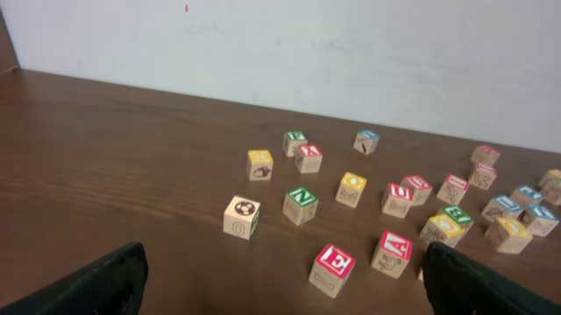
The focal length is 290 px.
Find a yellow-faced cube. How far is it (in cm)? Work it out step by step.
Position in the image: (507, 234)
Endpoints: (495, 248), (520, 222)
Span in pixels = sqrt((520 - 495)^2 + (248 - 222)^2) = 36 px
Actual span ≈ 4.4 cm
Depth = focal length * actual span / span in pixels = 290 * 4.4 / 36 = 35.4 cm
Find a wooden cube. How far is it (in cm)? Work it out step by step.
Position in the image: (334, 262)
Endpoints: (318, 288), (343, 251)
Span in pixels = sqrt((343 - 318)^2 + (288 - 251)^2) = 45 px
Actual span ≈ 4.1 cm
Depth = focal length * actual span / span in pixels = 290 * 4.1 / 45 = 26.4 cm
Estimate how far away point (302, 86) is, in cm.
58.9
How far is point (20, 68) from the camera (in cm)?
59.3
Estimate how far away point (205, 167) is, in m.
0.40
